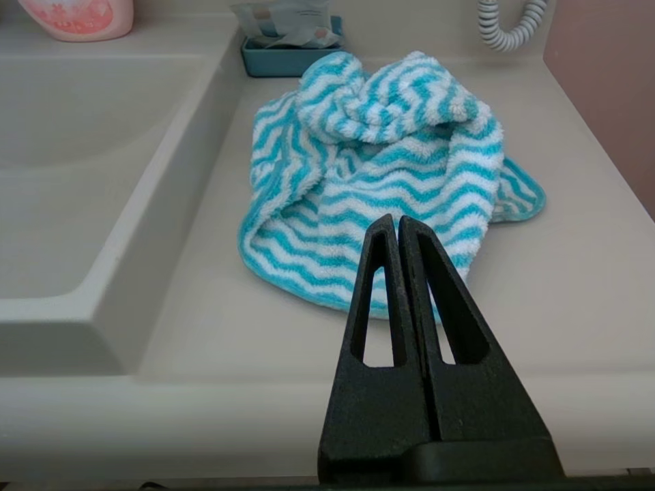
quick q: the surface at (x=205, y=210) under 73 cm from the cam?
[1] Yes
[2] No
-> 1
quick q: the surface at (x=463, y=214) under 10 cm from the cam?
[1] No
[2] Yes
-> 1
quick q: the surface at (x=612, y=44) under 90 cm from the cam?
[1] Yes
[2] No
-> 1
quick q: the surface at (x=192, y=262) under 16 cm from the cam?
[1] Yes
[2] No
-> 2
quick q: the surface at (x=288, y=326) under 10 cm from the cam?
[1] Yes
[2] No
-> 2
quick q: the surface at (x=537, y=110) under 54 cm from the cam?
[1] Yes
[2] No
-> 1
